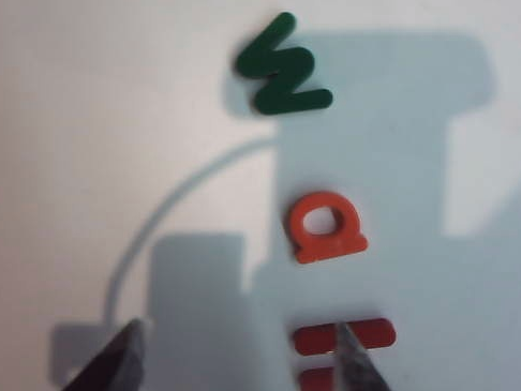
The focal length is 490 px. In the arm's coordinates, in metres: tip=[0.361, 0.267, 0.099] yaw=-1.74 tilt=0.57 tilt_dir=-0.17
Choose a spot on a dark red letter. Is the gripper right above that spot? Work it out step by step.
Dark red letter: pixel (318, 340)
Going straight down, the gripper lands at: (259, 259)
Offset right in the image ≈ 0.020 m
Offset up in the image ≈ -0.025 m
Image right, in the arm's axes = (cos(yaw), sin(yaw)) = (cos(-1.74), sin(-1.74)) = (-0.168, -0.986)
Image up, in the arm's axes = (-sin(yaw), cos(yaw)) = (0.986, -0.168)
Move = offset right × image right + offset up × image up = 0.020 × (-0.168, -0.986) + (-0.025) × (0.986, -0.168) = (-0.028, -0.016) m
New position = tip + move = (0.361, 0.267) + (-0.028, -0.016) = (0.333, 0.251) m
Length of the move = √((-0.028)² + (-0.016)²) = 0.032 m
Lined up (within 0.02 m)? 0.032 ≥ 0.02, so no
